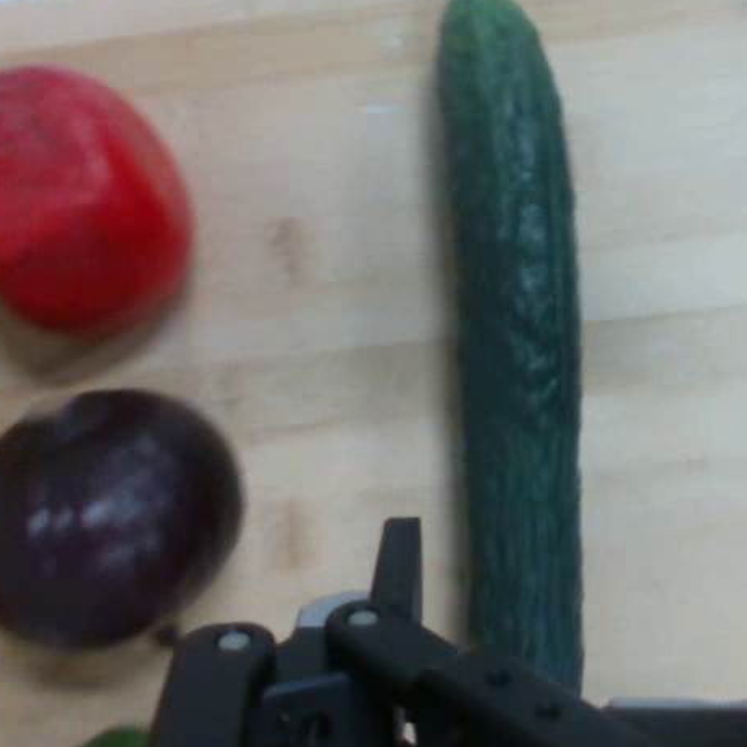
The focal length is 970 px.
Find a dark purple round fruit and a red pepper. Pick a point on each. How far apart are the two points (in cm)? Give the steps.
Dark purple round fruit: at (101, 519), depth ≈ 25.5 cm
Red pepper: at (67, 194), depth ≈ 27.2 cm
Offset across the image ≈ 8.9 cm
Depth offset = 27.2 - 25.5 = 1.7 cm
Total distance = sqrt(offset across the image^2 + depth offset^2) = sqrt(8.9^2 + 1.7^2) = 9.1 cm
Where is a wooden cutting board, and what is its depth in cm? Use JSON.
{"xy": [713, 390], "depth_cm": 31.8}
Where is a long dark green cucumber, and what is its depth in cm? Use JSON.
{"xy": [514, 306], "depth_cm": 28.8}
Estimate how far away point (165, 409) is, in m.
0.276
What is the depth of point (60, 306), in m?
0.287
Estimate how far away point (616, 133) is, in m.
0.330
